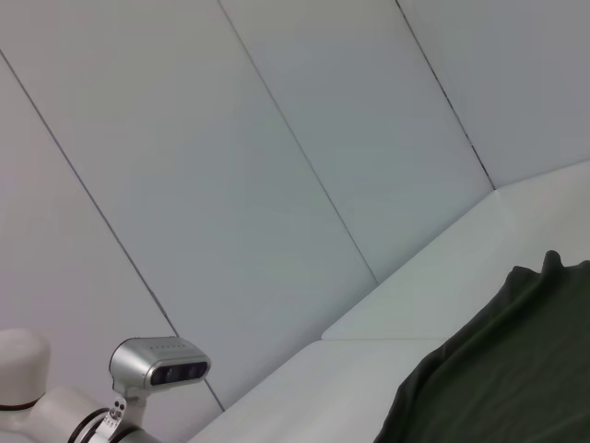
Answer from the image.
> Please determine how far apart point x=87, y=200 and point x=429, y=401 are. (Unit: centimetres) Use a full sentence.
The distance from point x=87, y=200 to point x=429, y=401 is 60.4 cm.
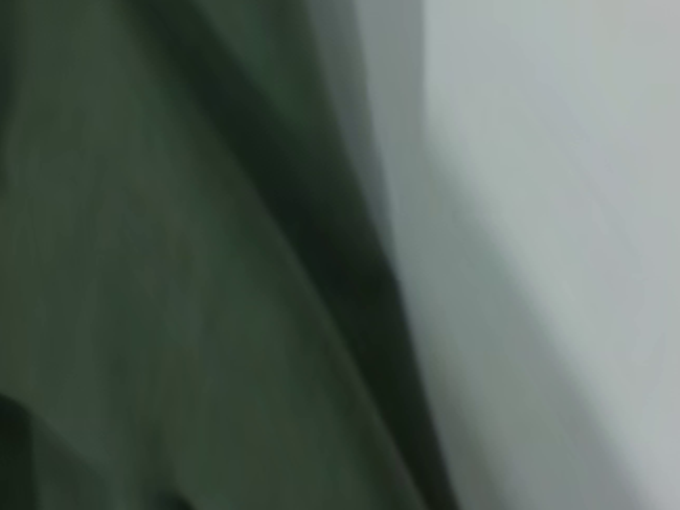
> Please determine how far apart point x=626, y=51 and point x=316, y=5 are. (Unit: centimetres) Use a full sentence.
The distance from point x=626, y=51 to point x=316, y=5 is 6.0 cm.
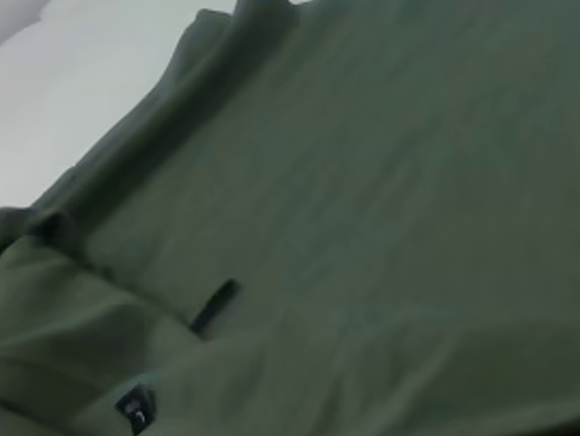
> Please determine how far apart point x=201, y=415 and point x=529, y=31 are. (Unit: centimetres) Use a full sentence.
The distance from point x=201, y=415 to point x=529, y=31 is 20.1 cm.
